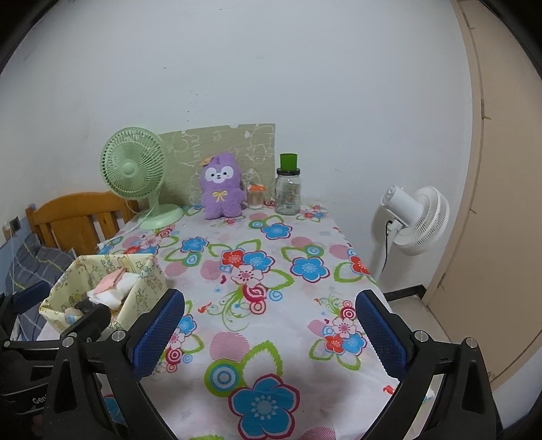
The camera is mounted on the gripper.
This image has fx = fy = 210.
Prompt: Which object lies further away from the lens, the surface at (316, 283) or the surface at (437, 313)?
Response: The surface at (437, 313), it's more distant.

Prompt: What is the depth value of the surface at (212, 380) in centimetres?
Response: Roughly 21.4 centimetres.

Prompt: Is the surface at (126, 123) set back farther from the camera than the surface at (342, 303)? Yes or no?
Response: Yes

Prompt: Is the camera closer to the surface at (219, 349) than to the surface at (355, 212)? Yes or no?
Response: Yes

